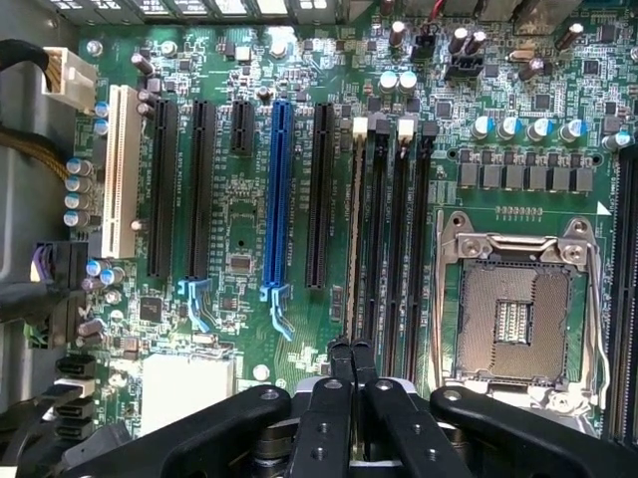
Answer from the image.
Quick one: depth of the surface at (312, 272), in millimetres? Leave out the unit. 190
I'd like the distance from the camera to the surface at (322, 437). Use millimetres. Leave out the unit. 81
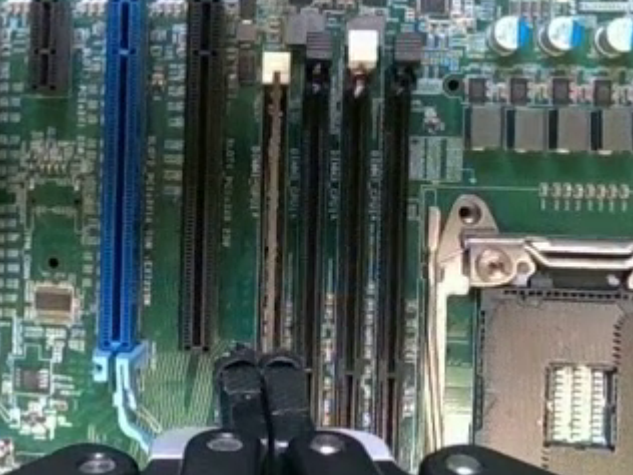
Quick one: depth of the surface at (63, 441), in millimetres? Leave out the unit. 209
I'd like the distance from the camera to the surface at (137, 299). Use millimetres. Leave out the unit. 205
